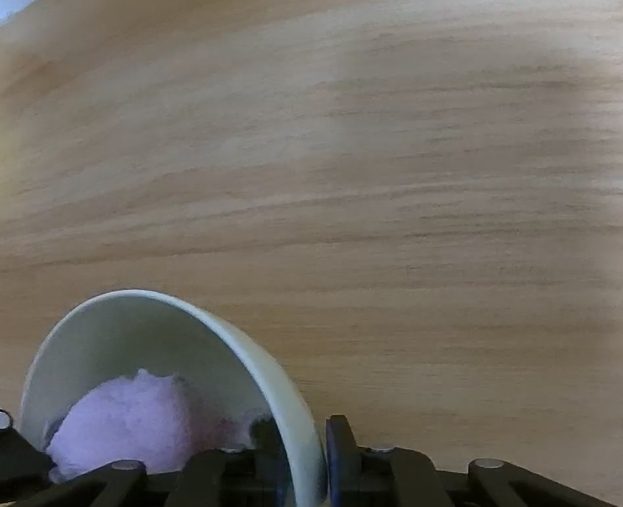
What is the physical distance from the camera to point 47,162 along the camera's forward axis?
0.883ft

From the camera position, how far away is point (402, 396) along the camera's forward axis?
0.518ft

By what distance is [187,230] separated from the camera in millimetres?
210

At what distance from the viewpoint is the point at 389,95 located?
0.181 m

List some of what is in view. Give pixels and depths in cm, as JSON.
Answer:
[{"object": "table", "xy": [448, 157], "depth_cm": 16.7}, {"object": "bowl", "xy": [158, 347], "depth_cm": 15.4}]

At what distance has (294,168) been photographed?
0.632 feet

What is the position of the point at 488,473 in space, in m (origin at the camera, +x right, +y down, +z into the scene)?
(0.033, 0.040, 0.080)

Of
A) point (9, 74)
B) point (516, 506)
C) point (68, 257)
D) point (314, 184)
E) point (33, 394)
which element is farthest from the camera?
point (9, 74)

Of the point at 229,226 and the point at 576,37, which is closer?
the point at 576,37

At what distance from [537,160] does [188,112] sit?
0.157 m

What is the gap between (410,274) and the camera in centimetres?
16.5

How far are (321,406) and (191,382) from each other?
4.8cm

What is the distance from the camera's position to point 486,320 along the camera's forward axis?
151mm

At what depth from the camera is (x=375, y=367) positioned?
0.164m

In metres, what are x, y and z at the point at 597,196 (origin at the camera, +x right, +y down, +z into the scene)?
(0.095, -0.022, 0.143)

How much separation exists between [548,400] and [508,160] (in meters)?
0.082

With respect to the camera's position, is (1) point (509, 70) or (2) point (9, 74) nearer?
(1) point (509, 70)

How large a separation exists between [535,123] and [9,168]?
0.319 meters
